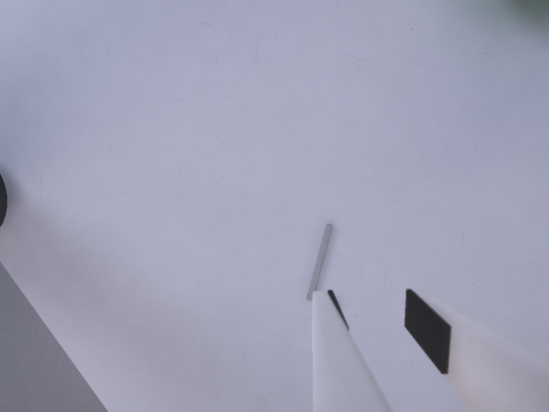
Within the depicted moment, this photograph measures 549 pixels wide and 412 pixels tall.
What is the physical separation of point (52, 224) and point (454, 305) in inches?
10.94

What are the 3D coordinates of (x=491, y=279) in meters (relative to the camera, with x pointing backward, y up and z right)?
(-0.223, -0.059, 0.175)

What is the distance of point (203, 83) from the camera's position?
0.210 metres

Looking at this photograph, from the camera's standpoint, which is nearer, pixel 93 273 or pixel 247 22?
pixel 247 22

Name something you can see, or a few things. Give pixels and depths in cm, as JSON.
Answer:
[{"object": "hex key", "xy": [319, 261], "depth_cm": 22.0}]

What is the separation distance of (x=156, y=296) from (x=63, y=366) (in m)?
1.518

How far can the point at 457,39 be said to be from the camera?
0.201m

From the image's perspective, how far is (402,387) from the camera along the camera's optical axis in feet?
0.777

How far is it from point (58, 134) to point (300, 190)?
196 millimetres

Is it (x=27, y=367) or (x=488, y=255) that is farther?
(x=27, y=367)

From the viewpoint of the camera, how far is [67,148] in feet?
0.719

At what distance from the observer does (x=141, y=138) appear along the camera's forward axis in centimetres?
21.6

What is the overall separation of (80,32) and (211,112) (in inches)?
4.49

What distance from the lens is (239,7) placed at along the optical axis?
0.203 m

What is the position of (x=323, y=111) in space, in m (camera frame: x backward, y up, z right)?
(-0.210, 0.072, 0.037)

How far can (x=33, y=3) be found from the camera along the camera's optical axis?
0.206 m

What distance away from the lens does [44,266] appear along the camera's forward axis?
0.232 m

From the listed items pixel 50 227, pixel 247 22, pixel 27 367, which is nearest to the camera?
pixel 247 22
